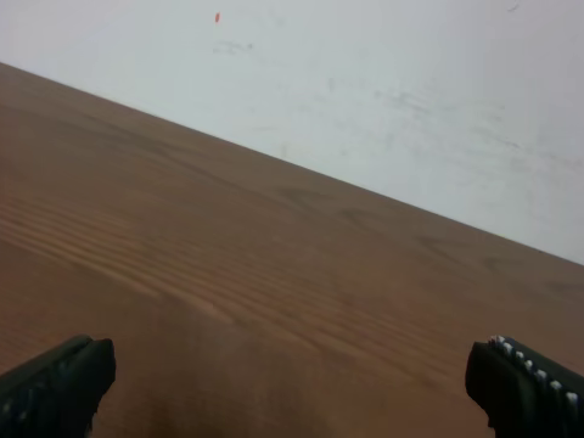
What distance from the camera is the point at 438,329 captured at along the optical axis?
0.394m

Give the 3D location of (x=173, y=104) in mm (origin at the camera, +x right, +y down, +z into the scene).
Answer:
(-187, -181, 622)

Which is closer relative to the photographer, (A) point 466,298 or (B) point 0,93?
(A) point 466,298

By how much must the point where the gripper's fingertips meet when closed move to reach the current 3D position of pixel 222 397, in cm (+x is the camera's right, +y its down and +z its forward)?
(-4.7, 8.6, 16.9)

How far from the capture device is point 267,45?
55.8cm

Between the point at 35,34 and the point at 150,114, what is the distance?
0.686 feet

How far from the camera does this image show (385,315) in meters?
0.388

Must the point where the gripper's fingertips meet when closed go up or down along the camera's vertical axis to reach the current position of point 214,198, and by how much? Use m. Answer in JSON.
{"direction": "up", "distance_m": 0.058}

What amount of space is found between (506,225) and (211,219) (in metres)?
0.470

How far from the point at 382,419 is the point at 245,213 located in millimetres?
266

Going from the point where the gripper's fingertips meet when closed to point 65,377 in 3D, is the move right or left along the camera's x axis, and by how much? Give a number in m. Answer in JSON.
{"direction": "left", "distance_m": 0.047}

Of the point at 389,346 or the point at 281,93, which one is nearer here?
the point at 389,346

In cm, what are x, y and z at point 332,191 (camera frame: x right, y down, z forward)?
(6.1, -4.1, 59.1)

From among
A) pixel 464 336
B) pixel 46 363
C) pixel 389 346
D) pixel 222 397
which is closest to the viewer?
pixel 46 363

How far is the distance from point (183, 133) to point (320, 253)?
310 mm

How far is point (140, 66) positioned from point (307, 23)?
0.263 meters

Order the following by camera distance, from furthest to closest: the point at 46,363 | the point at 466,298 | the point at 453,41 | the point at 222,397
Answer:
the point at 453,41, the point at 466,298, the point at 222,397, the point at 46,363

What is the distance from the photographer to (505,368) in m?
0.086

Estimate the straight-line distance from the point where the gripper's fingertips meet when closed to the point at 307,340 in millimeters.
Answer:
246

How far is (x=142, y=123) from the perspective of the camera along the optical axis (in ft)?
1.955

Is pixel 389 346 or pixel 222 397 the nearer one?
pixel 222 397

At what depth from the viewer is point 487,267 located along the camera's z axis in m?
0.535

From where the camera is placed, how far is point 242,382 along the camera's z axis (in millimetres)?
279

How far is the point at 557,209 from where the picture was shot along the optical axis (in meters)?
0.599

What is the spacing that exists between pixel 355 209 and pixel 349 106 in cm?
15.3

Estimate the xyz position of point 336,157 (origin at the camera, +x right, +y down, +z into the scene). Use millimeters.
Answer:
(69, -96, 618)

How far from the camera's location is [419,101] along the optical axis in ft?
1.832
